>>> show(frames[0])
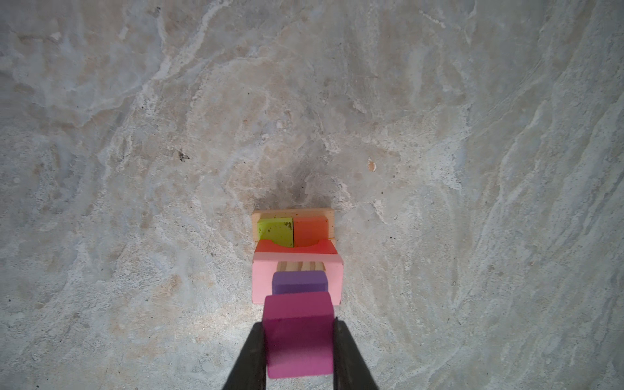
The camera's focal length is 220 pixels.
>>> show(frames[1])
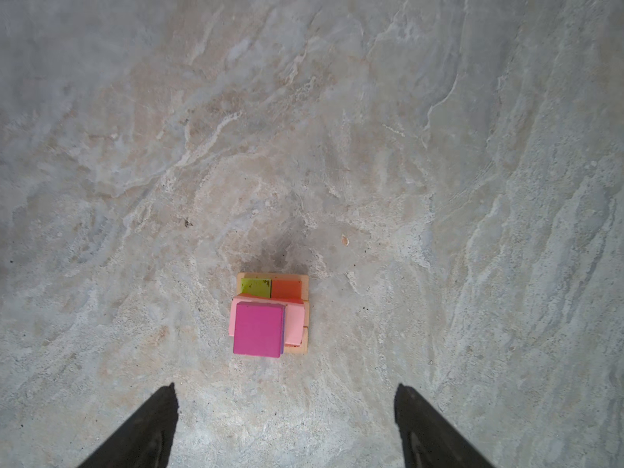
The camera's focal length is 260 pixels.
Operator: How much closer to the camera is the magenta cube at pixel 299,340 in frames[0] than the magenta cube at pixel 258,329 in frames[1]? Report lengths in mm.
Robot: 70mm
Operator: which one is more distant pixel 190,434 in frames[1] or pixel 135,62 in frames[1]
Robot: pixel 135,62 in frames[1]
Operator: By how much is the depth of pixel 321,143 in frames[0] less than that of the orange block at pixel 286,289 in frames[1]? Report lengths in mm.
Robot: 49mm
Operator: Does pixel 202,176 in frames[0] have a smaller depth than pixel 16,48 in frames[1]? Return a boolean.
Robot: true
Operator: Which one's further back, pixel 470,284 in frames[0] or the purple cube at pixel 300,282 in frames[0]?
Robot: pixel 470,284 in frames[0]
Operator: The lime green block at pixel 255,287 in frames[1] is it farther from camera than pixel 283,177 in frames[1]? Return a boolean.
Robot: false
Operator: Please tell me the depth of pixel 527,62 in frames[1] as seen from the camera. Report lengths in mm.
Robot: about 331mm
